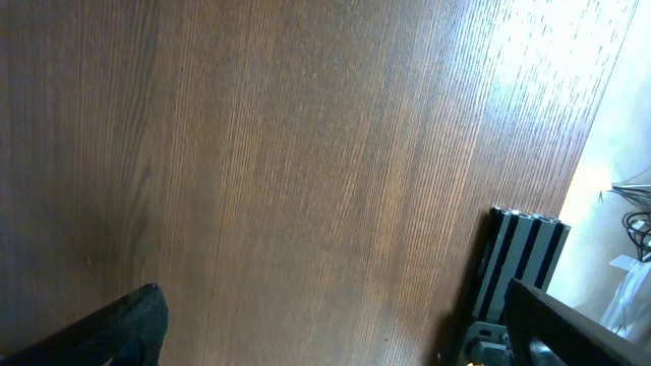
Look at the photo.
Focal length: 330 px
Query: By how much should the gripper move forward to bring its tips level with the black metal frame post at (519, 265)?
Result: Estimated 16.8 centimeters.
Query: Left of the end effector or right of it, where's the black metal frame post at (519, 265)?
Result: Easy: right.
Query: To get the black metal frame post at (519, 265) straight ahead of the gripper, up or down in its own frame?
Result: Move the gripper down.
